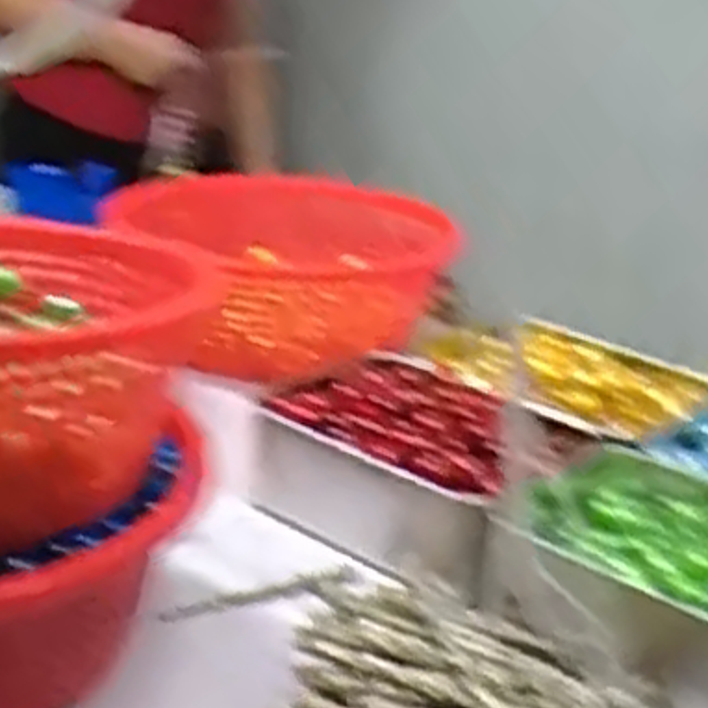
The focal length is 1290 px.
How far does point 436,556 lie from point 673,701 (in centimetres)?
19.3

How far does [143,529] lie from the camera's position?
0.69 meters

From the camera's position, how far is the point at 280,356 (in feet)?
4.00

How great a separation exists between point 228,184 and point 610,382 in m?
0.50

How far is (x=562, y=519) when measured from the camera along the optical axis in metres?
0.85

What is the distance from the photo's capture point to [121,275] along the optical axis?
891mm

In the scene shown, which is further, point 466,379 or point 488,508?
point 466,379

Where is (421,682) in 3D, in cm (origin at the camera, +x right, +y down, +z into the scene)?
(3.8, 18.6, 72.4)

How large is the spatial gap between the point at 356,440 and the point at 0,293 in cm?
27.3

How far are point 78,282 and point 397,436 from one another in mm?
254

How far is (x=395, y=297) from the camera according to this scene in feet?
3.93

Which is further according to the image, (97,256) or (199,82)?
(199,82)

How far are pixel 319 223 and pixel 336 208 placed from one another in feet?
0.10

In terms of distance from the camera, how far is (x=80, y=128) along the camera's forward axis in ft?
5.55

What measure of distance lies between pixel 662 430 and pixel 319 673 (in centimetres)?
40.2

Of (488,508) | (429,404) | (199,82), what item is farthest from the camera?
(199,82)

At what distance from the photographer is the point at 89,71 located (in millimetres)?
1626

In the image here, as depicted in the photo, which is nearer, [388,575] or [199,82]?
[388,575]

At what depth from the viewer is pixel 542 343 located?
1065 mm

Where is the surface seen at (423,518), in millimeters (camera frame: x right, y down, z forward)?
(49, 116, 911)

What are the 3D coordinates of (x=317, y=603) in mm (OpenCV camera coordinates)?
(-24, 169, 871)

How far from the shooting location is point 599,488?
36.18 inches

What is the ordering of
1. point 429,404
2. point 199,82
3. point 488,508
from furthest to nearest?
point 199,82
point 429,404
point 488,508
